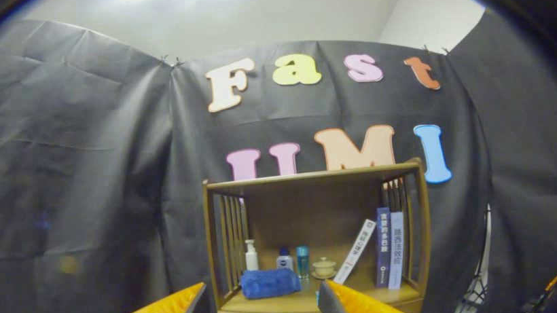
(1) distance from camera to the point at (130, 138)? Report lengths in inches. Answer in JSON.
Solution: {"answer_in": 29}
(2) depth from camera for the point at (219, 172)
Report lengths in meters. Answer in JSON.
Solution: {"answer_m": 0.99}
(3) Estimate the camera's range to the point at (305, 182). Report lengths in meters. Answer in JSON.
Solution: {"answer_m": 0.61}
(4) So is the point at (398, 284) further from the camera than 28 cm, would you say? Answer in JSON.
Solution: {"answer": true}
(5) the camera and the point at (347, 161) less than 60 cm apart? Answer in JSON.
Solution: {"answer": false}
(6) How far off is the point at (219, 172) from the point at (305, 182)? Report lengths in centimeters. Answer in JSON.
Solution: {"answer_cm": 51}
